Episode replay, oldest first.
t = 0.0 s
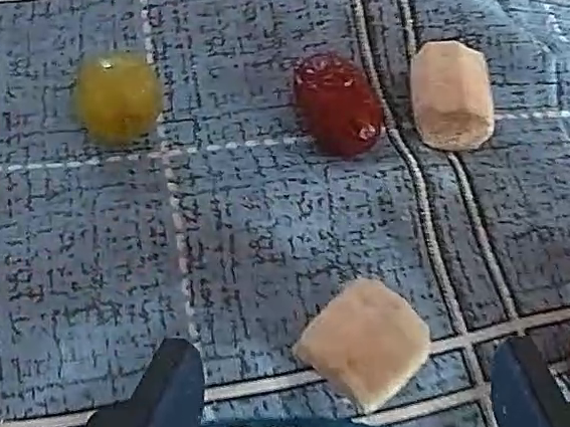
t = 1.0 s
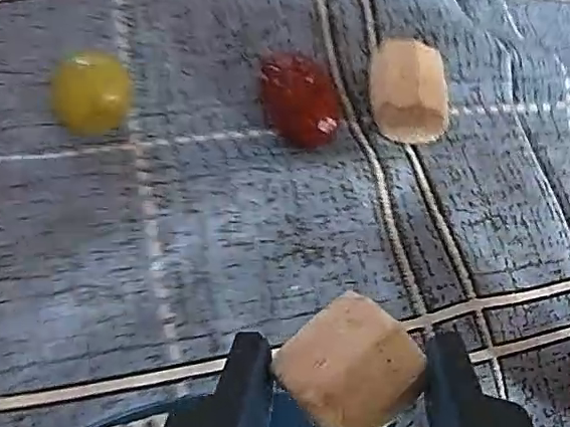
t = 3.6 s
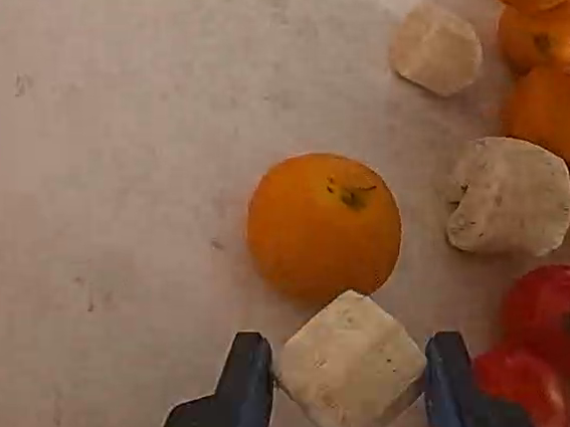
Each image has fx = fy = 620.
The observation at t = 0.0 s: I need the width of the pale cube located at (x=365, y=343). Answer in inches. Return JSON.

{"value_in": 1.0}

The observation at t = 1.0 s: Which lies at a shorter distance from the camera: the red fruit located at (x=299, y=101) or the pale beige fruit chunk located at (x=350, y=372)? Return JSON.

{"value": "pale beige fruit chunk"}

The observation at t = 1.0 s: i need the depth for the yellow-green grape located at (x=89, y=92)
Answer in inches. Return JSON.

{"value_in": 6.3}

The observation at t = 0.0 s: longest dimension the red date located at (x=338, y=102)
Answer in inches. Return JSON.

{"value_in": 1.3}

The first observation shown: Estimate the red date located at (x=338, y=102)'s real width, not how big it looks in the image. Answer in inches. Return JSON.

{"value_in": 0.9}

